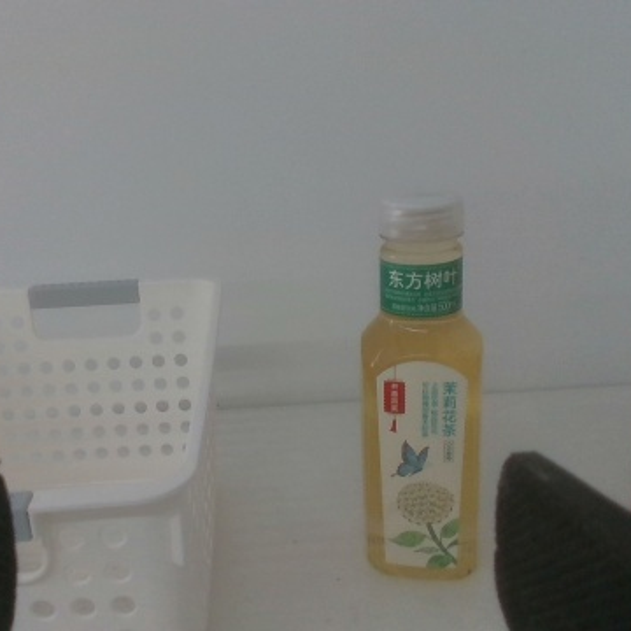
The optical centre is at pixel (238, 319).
Estimate where the tea bottle is relative to the camera in 3D, returning x, y, z in centimetres with axes x right, y down, z forward.
8.9, 5.0, 39.0
